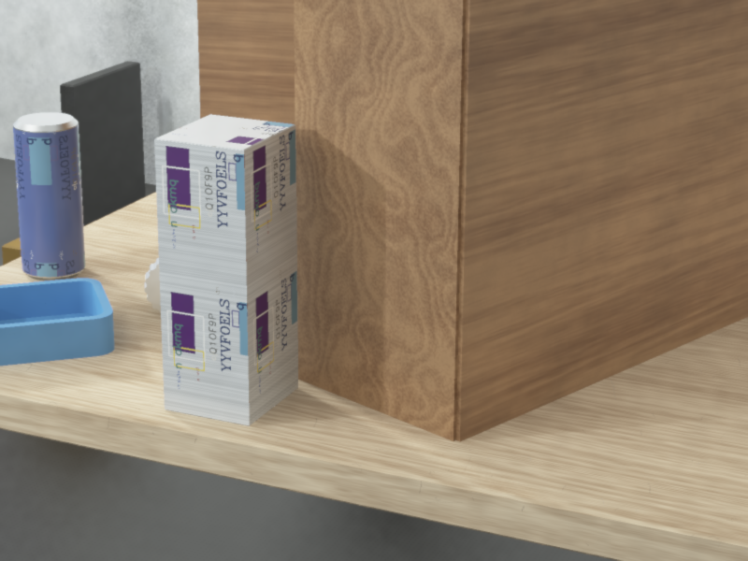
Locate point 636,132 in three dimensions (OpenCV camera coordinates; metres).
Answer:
(0.184, -0.104, 1.224)

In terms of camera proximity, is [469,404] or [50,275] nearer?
[469,404]

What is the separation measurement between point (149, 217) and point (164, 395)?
458mm

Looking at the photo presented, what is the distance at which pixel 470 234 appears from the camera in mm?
1121

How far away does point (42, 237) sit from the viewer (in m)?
1.449

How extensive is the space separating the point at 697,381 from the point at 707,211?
0.441ft

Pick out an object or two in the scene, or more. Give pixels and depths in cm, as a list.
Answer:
- box (228,266): 115.3 cm

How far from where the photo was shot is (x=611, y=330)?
4.133 feet

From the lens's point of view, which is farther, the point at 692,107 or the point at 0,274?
the point at 0,274

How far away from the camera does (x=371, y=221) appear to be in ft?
3.843

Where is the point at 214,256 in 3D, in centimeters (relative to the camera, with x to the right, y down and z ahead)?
(-10.5, -1.6, 115.5)

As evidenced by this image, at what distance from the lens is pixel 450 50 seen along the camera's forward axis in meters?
1.085

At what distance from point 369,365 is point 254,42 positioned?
0.427 m

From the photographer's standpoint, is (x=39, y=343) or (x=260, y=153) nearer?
(x=260, y=153)

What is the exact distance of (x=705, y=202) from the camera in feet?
4.295

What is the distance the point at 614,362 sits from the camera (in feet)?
4.177

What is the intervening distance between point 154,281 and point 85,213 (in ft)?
9.922

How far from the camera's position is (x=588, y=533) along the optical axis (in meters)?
1.072
